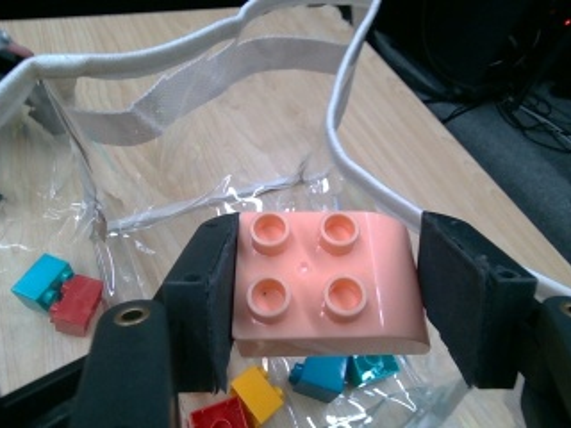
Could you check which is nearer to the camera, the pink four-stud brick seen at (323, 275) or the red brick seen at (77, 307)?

pink four-stud brick

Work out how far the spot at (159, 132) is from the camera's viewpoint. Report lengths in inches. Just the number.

7.9

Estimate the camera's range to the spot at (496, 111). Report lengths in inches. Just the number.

67.2

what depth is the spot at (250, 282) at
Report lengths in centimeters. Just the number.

9.2

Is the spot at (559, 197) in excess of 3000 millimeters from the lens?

No.

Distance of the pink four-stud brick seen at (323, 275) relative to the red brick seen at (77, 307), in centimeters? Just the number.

22.4

